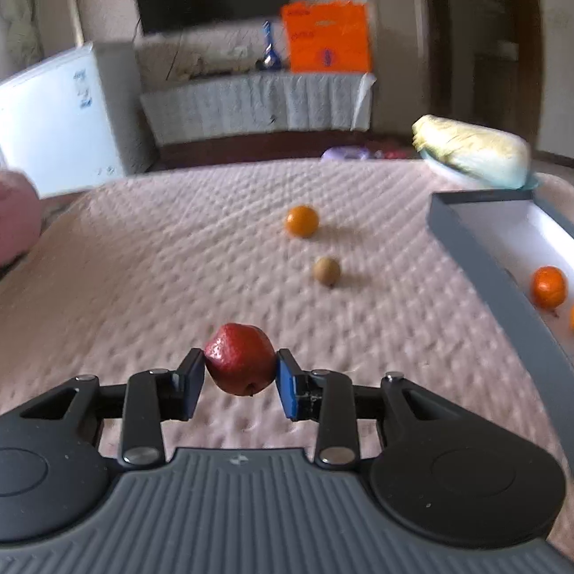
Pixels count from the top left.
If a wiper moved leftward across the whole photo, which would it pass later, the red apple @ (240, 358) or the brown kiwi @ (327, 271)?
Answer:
The red apple.
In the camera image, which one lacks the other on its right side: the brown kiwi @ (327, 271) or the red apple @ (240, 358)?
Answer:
The brown kiwi.
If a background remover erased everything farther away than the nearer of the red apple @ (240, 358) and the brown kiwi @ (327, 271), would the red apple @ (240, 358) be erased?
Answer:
No.
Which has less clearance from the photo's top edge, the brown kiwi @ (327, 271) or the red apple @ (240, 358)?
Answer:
The brown kiwi.
